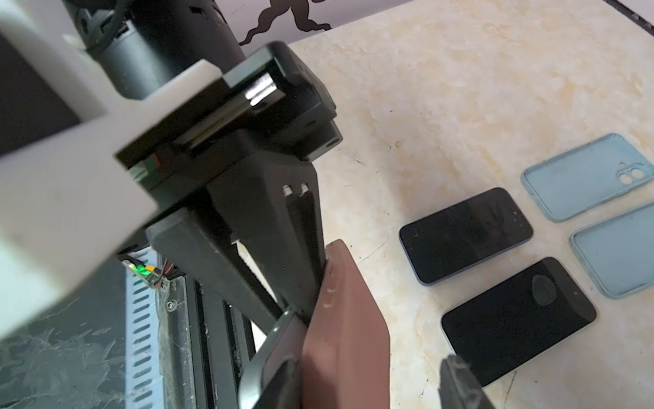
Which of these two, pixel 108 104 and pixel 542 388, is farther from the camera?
pixel 542 388

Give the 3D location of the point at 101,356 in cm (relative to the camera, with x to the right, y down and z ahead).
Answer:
(-23.7, 15.1, 40.9)

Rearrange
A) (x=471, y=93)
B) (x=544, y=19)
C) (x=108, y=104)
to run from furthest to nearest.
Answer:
(x=544, y=19), (x=471, y=93), (x=108, y=104)

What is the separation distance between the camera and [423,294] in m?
0.368

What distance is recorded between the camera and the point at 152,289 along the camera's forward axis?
425 millimetres

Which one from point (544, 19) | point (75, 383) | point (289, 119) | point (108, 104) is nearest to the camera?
point (108, 104)

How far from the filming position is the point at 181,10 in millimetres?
139

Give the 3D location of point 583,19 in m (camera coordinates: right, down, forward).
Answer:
(0.440, -0.297, 0.512)

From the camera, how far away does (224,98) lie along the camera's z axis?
0.122 m

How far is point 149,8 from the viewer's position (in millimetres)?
137

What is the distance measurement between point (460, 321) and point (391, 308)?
0.073m

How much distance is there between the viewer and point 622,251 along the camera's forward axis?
34.0cm

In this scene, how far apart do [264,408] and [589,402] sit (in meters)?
0.356

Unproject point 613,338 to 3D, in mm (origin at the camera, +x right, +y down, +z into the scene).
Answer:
(283, 124, 308)

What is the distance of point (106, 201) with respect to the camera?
0.067 metres

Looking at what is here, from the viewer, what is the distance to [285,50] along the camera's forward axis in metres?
0.118

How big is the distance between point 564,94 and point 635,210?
0.185 metres

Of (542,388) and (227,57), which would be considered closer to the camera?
(227,57)

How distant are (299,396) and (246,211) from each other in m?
0.057

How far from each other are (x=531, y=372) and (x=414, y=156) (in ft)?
0.875

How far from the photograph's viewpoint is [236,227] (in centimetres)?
12.6

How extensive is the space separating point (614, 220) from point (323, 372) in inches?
16.59

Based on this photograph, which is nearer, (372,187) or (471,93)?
(372,187)
